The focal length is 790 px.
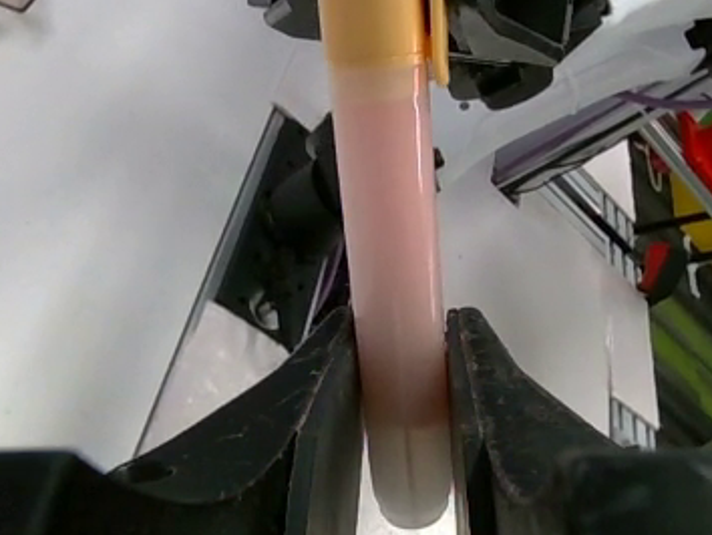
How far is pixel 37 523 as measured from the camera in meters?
0.035

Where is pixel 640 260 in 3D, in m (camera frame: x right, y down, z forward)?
(0.416, -0.010, 1.115)

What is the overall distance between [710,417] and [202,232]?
11.445 ft

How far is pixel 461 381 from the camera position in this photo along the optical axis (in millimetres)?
105

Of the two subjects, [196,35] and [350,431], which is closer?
[350,431]

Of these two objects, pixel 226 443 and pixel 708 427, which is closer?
pixel 226 443

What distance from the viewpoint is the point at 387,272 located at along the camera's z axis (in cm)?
12.3

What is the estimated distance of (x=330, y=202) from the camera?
1.808 ft

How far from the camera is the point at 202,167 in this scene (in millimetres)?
591

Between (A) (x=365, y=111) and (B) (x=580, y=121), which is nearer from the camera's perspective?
(A) (x=365, y=111)

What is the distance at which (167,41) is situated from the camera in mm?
617

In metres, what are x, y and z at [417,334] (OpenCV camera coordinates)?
(0.010, 0.011, 0.125)

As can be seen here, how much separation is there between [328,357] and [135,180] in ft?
1.497

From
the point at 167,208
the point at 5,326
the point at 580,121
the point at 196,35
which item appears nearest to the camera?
the point at 5,326

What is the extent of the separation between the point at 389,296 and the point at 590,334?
33.65 inches

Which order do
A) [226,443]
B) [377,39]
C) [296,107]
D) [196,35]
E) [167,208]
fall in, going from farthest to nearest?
[296,107]
[196,35]
[167,208]
[377,39]
[226,443]

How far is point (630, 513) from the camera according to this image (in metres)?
0.032

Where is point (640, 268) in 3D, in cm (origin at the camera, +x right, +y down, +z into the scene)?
(41.4, 0.2, 110.9)

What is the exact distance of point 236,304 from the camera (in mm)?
553

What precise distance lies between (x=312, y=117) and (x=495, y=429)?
0.639 meters

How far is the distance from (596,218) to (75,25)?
750 millimetres

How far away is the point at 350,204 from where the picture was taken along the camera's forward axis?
121 mm

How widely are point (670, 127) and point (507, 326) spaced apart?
88.9 cm
